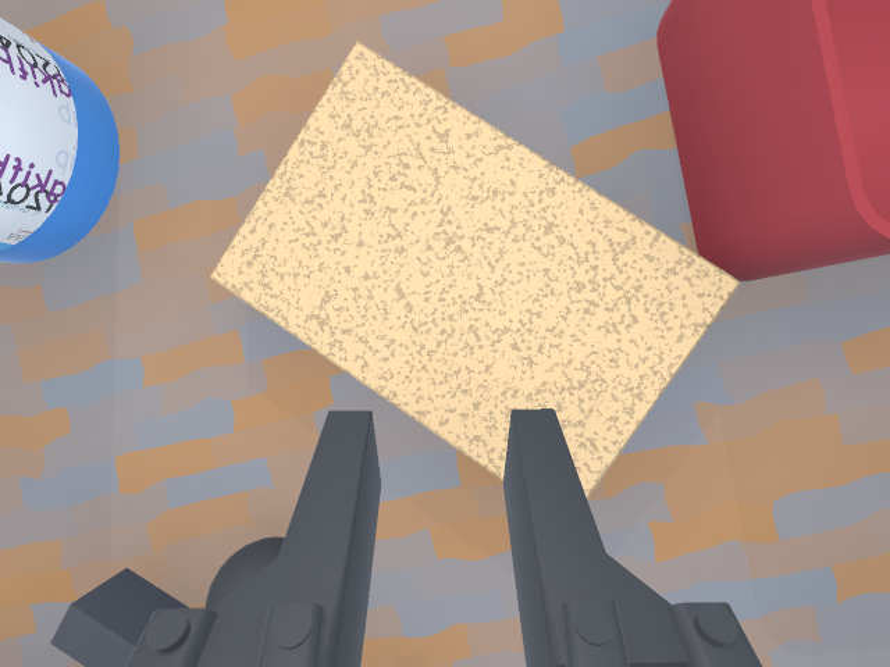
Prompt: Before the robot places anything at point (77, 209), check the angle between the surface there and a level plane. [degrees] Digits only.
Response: 90

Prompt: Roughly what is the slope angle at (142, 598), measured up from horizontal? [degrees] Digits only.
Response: 90

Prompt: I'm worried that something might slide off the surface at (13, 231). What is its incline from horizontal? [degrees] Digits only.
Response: 90

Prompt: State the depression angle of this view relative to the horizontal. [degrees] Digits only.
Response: 84

